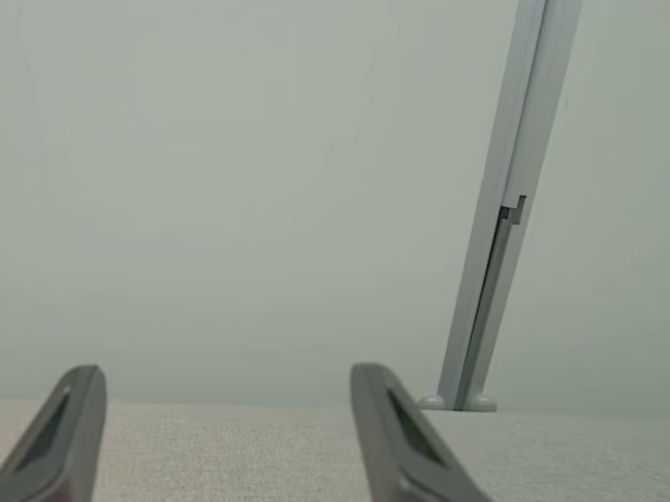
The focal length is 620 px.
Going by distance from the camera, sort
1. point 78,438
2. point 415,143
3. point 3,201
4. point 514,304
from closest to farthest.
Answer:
point 78,438 → point 3,201 → point 415,143 → point 514,304

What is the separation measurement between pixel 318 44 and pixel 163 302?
33.1 centimetres

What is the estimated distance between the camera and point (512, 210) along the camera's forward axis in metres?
0.795

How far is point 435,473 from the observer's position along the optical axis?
7.9 centimetres

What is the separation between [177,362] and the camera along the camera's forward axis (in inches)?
29.08

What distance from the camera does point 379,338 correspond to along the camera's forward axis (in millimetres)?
789

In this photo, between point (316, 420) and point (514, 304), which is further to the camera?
point (514, 304)

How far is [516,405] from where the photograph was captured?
863 mm

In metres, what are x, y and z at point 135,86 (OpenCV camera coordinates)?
(-0.210, -0.173, 0.658)

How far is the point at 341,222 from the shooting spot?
2.432 feet

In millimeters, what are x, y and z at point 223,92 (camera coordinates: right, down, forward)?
(-120, -167, 679)

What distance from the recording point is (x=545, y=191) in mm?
793

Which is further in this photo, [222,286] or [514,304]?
[514,304]

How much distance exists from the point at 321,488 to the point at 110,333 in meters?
0.431

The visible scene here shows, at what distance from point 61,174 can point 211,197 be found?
16.6cm

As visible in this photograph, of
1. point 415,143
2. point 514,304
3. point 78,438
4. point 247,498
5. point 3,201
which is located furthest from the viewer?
point 514,304

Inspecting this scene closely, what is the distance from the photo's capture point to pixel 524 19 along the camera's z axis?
737 millimetres

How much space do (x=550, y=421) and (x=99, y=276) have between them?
19.40 inches

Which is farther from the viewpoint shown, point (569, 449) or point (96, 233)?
point (96, 233)

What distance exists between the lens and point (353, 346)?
0.781m

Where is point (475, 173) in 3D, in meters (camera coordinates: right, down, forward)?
(0.158, -0.086, 0.764)

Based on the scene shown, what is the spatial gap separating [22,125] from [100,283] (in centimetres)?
18.9

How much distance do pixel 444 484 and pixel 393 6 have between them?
68.4cm
